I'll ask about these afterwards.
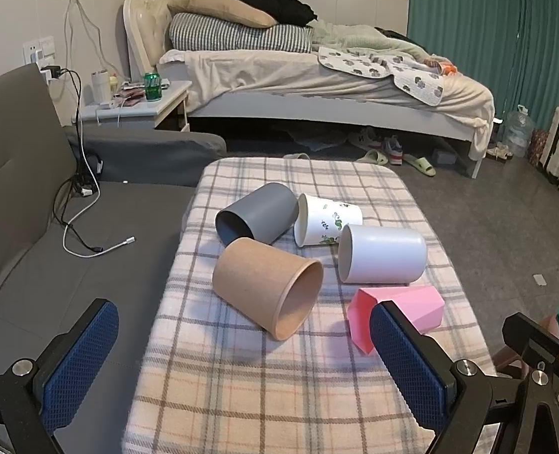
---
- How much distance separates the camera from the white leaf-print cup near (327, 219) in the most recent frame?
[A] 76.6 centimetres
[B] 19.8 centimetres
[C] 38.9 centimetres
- [C] 38.9 centimetres
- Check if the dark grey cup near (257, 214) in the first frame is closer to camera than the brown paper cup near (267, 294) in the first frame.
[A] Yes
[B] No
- [B] No
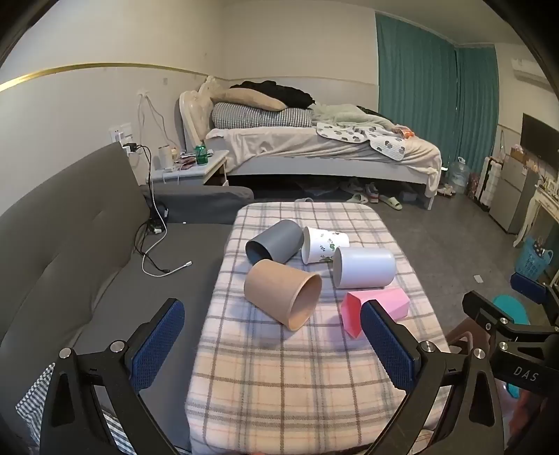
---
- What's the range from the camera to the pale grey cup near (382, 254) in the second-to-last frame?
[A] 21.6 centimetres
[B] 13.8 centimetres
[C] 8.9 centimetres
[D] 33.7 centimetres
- [D] 33.7 centimetres
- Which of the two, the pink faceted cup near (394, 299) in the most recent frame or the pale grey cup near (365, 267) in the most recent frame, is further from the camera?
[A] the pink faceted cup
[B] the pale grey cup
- [B] the pale grey cup
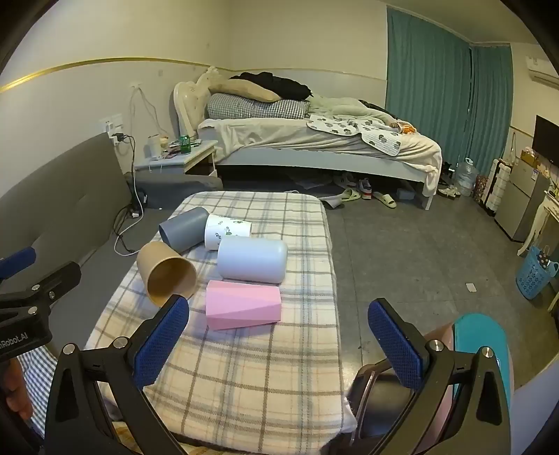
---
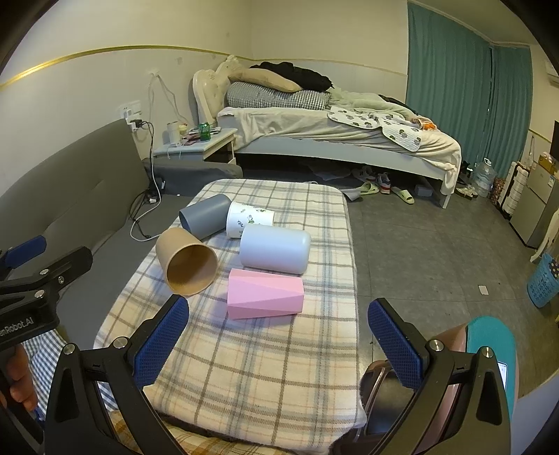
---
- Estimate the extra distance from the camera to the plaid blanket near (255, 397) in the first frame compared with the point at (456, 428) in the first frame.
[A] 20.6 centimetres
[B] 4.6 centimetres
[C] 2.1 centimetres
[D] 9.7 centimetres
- [A] 20.6 centimetres
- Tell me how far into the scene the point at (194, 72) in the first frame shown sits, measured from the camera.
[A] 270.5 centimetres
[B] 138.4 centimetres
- [B] 138.4 centimetres
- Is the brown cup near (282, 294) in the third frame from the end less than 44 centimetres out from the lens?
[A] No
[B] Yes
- [B] Yes
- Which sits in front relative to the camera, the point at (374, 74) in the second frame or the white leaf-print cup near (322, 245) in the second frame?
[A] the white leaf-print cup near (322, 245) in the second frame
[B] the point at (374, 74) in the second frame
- [A] the white leaf-print cup near (322, 245) in the second frame
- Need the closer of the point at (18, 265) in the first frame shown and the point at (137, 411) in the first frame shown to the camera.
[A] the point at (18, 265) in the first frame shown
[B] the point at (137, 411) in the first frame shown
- [B] the point at (137, 411) in the first frame shown
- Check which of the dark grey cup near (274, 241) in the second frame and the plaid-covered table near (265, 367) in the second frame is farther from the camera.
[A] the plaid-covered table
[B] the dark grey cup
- [B] the dark grey cup
